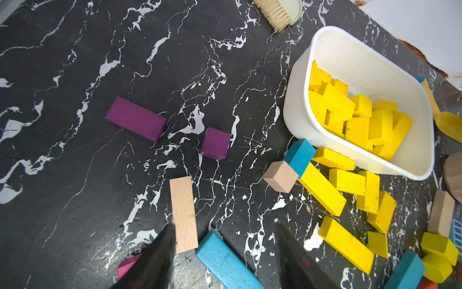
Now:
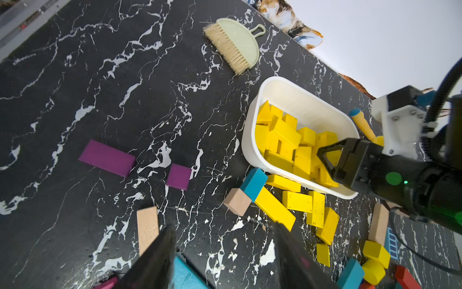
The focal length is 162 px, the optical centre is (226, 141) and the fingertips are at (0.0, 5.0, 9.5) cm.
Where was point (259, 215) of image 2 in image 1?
[302, 195]
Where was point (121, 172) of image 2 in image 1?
[151, 135]
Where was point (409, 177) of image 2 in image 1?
out of view
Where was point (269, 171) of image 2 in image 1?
[317, 144]
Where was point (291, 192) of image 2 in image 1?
[341, 171]
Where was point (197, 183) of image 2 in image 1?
[234, 154]
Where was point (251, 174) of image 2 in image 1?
[295, 146]
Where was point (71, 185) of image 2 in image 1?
[98, 147]
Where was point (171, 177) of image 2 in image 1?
[208, 143]
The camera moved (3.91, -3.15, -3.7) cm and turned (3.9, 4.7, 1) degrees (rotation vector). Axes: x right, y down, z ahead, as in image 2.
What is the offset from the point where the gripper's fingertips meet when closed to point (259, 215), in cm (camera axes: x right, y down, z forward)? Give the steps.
Same point in image 1: (302, 195)
Lens distortion: small
Corrected for the turn = (302, 195) rotated by (-3.9, -4.7, -1) degrees = (289, 204)
Parallax in x = 289 - 259 = 30 px
Pixels from centre = 289 - 226 = 63 px
Depth = (focal length * move right - pixels from centre * move ahead) / parallax = (162 * 3.91 - 63 * (-3.7)) / 30 = (633.42 - (-233.1)) / 30 = 866.52 / 30 = 28.9 cm
Right of the camera ≈ 5.9 cm
Down from the camera ≈ 12.5 cm
From the fingertips = (right, down, depth) - fingertips = (5.9, 12.5, 28.9) - (0.0, 5.0, 9.5) = (5.9, 7.5, 19.4) cm
Between the fingers? no
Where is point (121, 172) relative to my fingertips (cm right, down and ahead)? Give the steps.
Same point in image 1: (151, 135)
Lens distortion: small, but non-square pixels can throw off triangulation
Depth ≈ 21.7 cm
Right of the camera ≈ -14.0 cm
Down from the camera ≈ 3.9 cm
From the fingertips = (right, down, depth) - fingertips = (-14.0, 3.9, 21.7) - (0.0, 5.0, 9.5) = (-14.0, -1.1, 12.2) cm
Between the fingers? no
